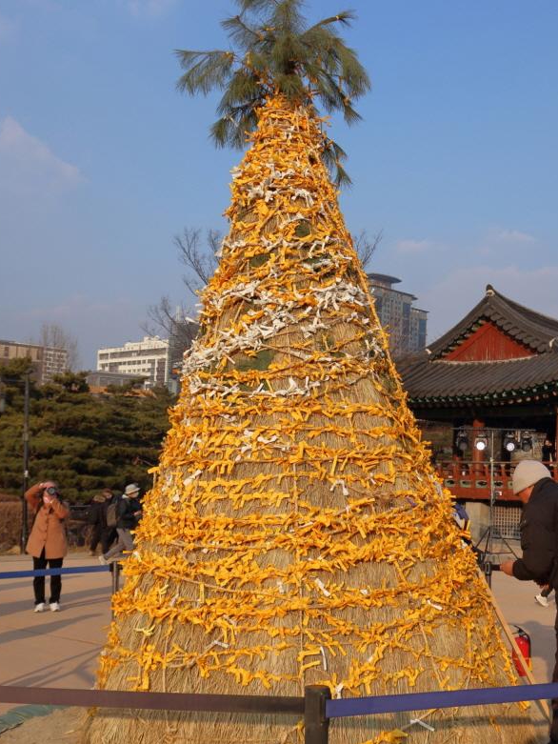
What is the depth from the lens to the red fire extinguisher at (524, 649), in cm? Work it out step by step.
Opposite edges: (518, 626), (524, 675)
True size across the view ≈ 34.7 cm
Apparent size = √((524 − 518)² + (675 − 626)²) = 49 px
Focal length ≈ 800 px
Depth = focal length × true size ÷ apparent size = 800 × 34.7 ÷ 49 = 566.5 cm
